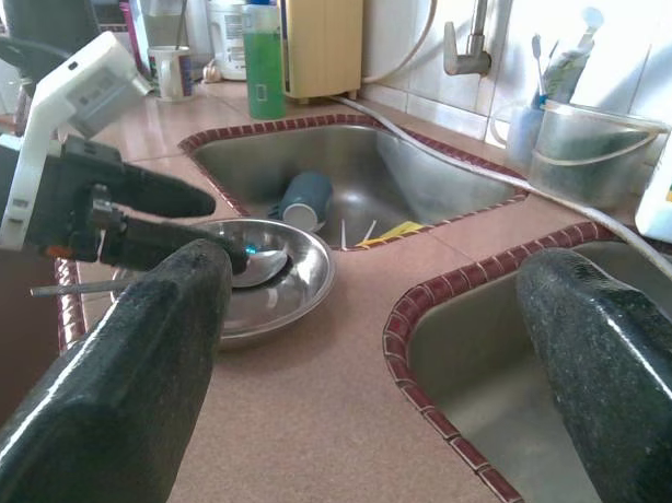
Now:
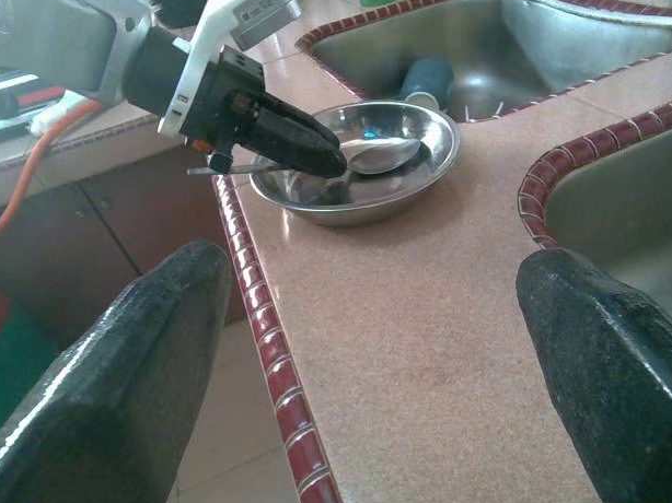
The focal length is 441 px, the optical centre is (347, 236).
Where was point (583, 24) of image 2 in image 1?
[442, 166]
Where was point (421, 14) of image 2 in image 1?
[306, 133]
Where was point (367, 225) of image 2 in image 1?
[231, 360]
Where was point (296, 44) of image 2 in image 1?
[179, 144]
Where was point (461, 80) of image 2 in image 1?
[339, 195]
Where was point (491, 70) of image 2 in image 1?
[367, 189]
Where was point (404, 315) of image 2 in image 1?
[262, 475]
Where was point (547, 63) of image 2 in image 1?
[414, 192]
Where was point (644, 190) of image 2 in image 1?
[491, 324]
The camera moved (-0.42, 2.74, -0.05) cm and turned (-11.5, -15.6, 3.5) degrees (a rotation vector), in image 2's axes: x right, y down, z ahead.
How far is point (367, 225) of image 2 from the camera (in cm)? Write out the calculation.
Match in image 1: (231, 360)
Lens distortion: small
With the camera's turn undone = (231, 360) rotated by (11.5, 15.6, -3.5) degrees = (360, 268)
Shift in y = 268 - 225 = 43 px
Pixels from centre = 268 - 236 = 32 px
Depth = (focal length × move down - pixels from centre × move ahead) / shift = (441 × 2.74 - 32 × (-0.05)) / 43 = (1208.34 - (-1.6)) / 43 = 1209.94 / 43 = 28.1 cm
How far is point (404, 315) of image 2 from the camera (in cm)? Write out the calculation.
Match in image 1: (262, 475)
Lens distortion: small
With the camera's turn undone = (262, 475) rotated by (11.5, 15.6, -3.5) degrees = (396, 369)
Shift in y = 369 - 315 = 54 px
Pixels from centre = 369 - 236 = 133 px
Depth = (focal length × move down - pixels from centre × move ahead) / shift = (441 × 2.74 - 133 × (-0.05)) / 54 = (1208.34 - (-6.65)) / 54 = 1214.99 / 54 = 22.5 cm
